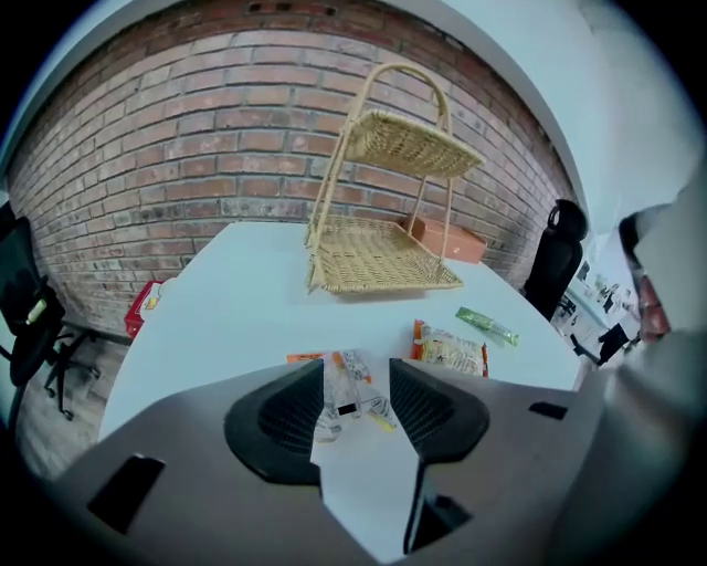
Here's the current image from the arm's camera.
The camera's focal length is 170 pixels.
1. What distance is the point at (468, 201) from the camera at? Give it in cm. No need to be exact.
roughly 54 centimeters
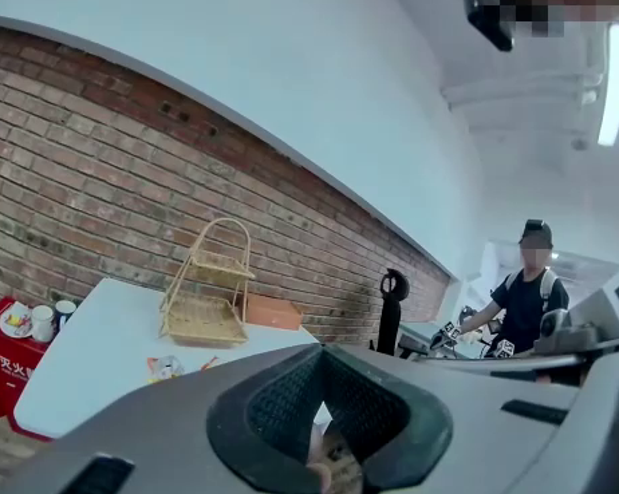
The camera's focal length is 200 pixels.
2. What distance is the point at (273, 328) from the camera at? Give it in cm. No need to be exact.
roughly 76 centimeters
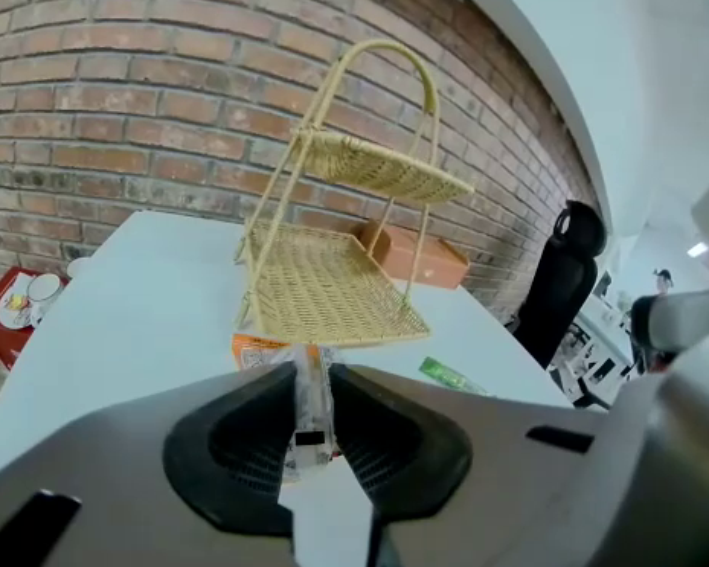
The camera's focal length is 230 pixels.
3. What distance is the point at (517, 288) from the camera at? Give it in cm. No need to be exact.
roughly 132 centimeters
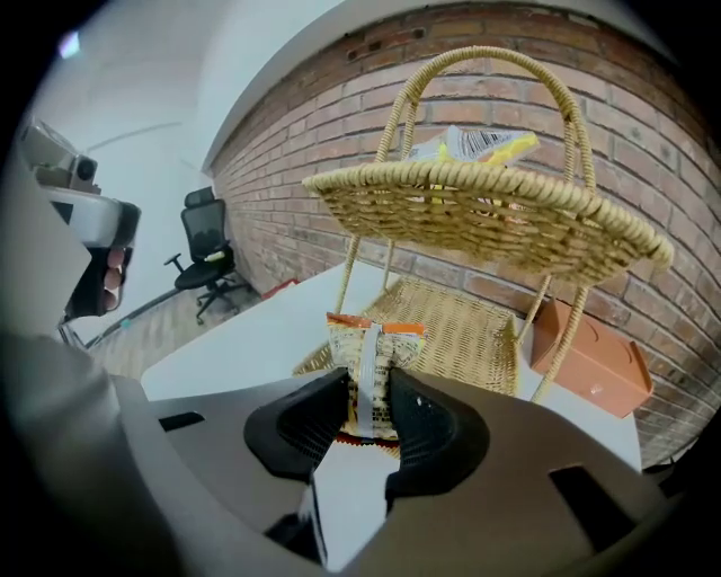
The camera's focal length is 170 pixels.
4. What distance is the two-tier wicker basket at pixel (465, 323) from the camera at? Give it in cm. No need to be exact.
roughly 26 centimeters
